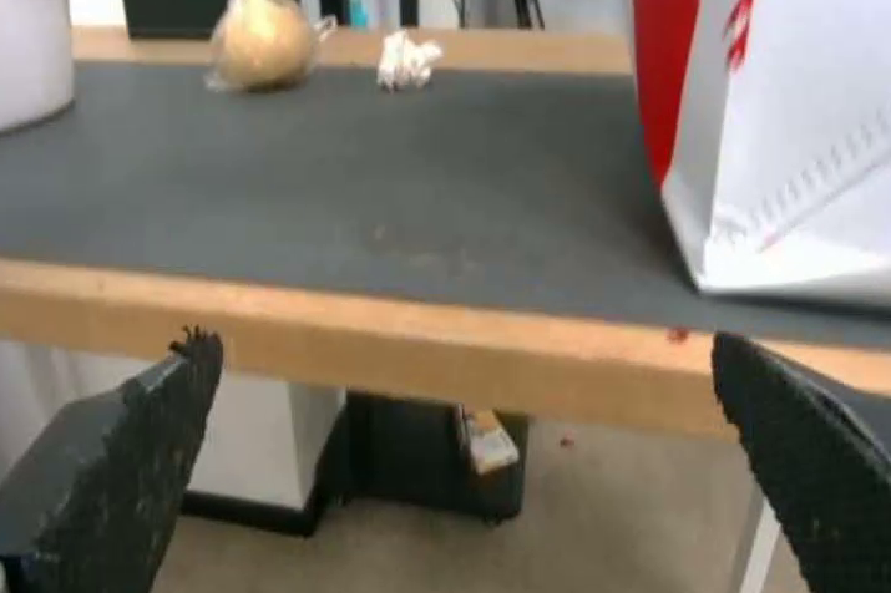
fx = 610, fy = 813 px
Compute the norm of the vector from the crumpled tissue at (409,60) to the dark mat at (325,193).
Just about 222 millimeters.
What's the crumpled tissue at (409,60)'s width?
That'd be about 48 millimeters.
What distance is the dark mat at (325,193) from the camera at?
Its depth is about 355 millimeters.
